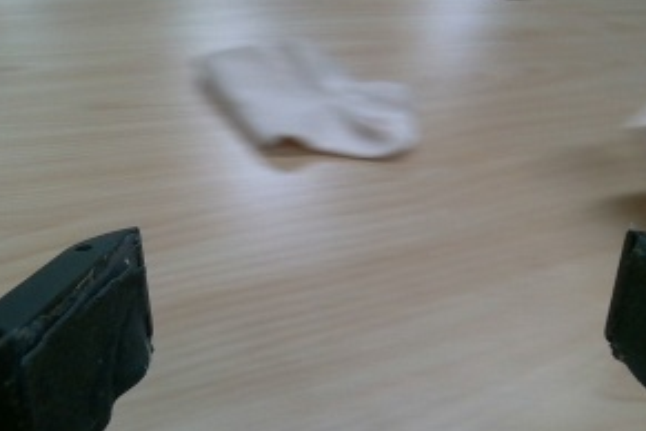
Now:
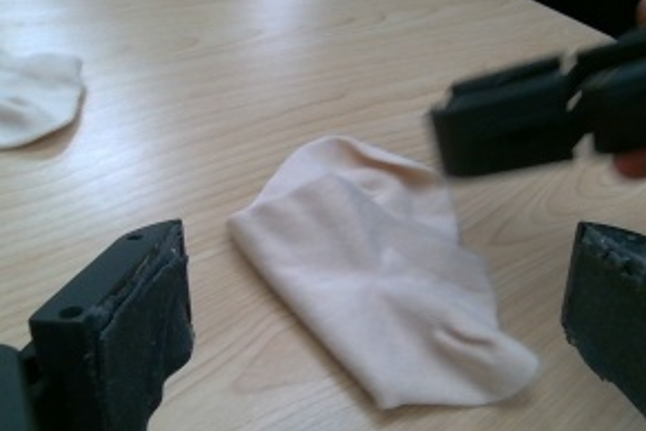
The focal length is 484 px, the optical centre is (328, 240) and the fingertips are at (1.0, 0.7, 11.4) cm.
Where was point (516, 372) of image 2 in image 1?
out of view
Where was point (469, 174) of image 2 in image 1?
out of view
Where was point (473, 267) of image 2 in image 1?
out of view
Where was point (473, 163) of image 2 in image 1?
out of view
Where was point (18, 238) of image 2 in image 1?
[399, 234]
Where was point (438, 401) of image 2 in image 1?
out of view
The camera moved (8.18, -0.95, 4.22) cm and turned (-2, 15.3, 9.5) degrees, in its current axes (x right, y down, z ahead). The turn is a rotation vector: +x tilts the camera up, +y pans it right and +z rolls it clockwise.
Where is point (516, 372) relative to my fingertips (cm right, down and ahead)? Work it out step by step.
Same point in image 1: out of view, so can't triangulate
Depth by eye ≈ 15.6 cm
Right of the camera = (x - centre x) * depth / focal length = (516 - 328) * 15.6 / 484 = 6.1 cm
Down from the camera = (y - centre y) * depth / focal length = (372 - 240) * 15.6 / 484 = 4.3 cm
From the fingertips = (right, down, depth) - fingertips = (6.1, 4.3, 15.6) - (1.0, 0.7, 11.4) = (5.1, 3.6, 4.2) cm
Between the fingers? no
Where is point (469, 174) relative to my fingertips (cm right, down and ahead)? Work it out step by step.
Same point in image 1: out of view, so can't triangulate
Depth by eye ≈ 14.0 cm
Right of the camera = (x - centre x) * depth / focal length = (469 - 328) * 14.0 / 484 = 4.1 cm
Down from the camera = (y - centre y) * depth / focal length = (174 - 240) * 14.0 / 484 = -1.9 cm
From the fingertips = (right, down, depth) - fingertips = (4.1, -1.9, 14.0) - (1.0, 0.7, 11.4) = (3.1, -2.6, 2.6) cm
Between the fingers? no
